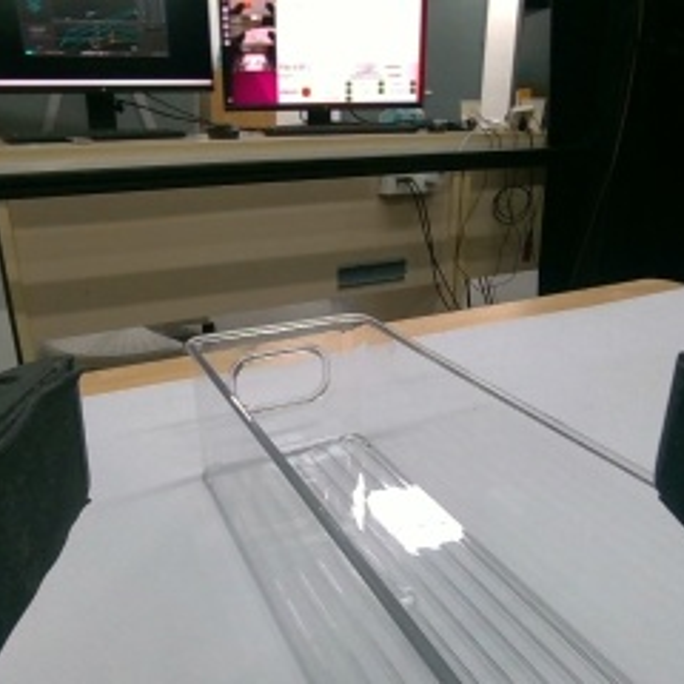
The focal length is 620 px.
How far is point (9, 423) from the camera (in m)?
0.07
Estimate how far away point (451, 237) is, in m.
1.81
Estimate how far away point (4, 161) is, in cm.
126.0
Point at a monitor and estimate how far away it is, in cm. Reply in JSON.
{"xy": [320, 55], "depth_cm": 183.1}
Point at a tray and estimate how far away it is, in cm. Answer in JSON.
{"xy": [334, 403], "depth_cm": 34.2}
